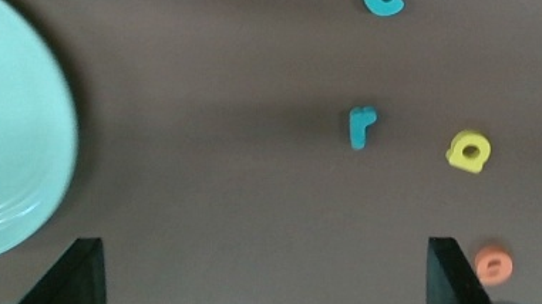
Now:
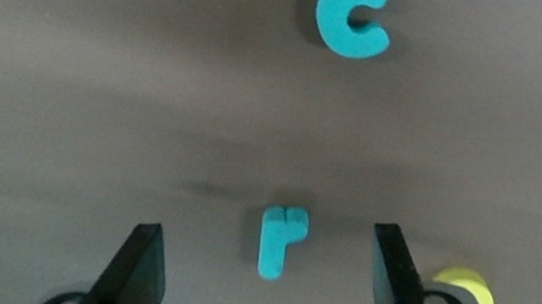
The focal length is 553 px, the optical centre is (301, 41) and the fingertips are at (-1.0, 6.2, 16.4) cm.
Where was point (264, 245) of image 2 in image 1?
[352, 129]
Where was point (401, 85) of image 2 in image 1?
[414, 29]
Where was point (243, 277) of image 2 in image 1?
[343, 150]
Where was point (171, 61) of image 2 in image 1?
[282, 29]
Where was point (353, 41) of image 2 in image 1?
[384, 7]
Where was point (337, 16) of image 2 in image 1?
out of view
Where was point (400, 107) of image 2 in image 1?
[415, 41]
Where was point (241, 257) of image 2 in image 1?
[340, 139]
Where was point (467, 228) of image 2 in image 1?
[467, 107]
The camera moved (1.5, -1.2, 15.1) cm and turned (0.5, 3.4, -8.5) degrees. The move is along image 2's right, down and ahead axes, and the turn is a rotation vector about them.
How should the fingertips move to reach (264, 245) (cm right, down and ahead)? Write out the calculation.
In image 1: (352, 129)
Lens distortion: small
Without the rotation = (352, 129) rotated by (-0.5, -3.4, 8.5) degrees = (305, 138)
Disparity in y = 138 - 245 = -107 px
Pixels from centre = 138 - 41 = 97 px
Depth = (focal length × move down - pixels from centre × move ahead) / disparity = (553 × (-1.2) - 97 × 15.1) / (-107) = (-663.6 - 1464.7) / (-107) = -2128.3 / (-107) = 19.9 cm
Right of the camera = (x - centre x) × depth / focal length = (264 - 301) × 19.9 / 553 = -1.3 cm
Down from the camera = (y - centre y) × depth / focal length = (245 - 41) × 19.9 / 553 = 7.3 cm
From the fingertips = (right, down, depth) - fingertips = (-1.3, 7.3, 19.9) - (-1.0, 6.2, 16.4) = (-0.3, 1.1, 3.5) cm
Between the fingers? no
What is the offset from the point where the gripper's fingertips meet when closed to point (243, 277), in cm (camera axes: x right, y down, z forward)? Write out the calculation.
In image 1: (343, 150)
Lens distortion: small
Without the rotation = (343, 150) rotated by (-0.5, -3.4, 8.5) degrees = (293, 157)
Disparity in y = 157 - 277 = -120 px
Pixels from centre = 157 - 41 = 116 px
Depth = (focal length × move down - pixels from centre × move ahead) / disparity = (553 × (-1.2) - 116 × 15.1) / (-120) = (-663.6 - 1751.6) / (-120) = -2415.2 / (-120) = 20.1 cm
Right of the camera = (x - centre x) × depth / focal length = (243 - 301) × 20.1 / 553 = -2.1 cm
Down from the camera = (y - centre y) × depth / focal length = (277 - 41) × 20.1 / 553 = 8.6 cm
From the fingertips = (right, down, depth) - fingertips = (-2.1, 8.6, 20.1) - (-1.0, 6.2, 16.4) = (-1.1, 2.4, 3.7) cm
Between the fingers? no
